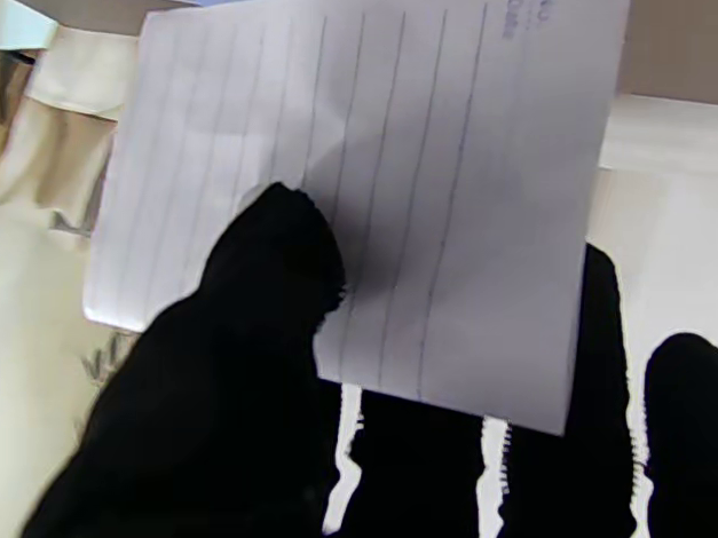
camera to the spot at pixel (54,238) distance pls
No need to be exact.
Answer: 110 centimetres
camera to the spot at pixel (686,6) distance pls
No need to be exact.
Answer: 33 centimetres
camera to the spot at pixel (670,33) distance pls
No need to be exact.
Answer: 37 centimetres
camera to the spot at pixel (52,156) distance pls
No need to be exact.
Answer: 116 centimetres
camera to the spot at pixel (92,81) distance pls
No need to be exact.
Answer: 111 centimetres
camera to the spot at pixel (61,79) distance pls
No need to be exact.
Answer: 119 centimetres
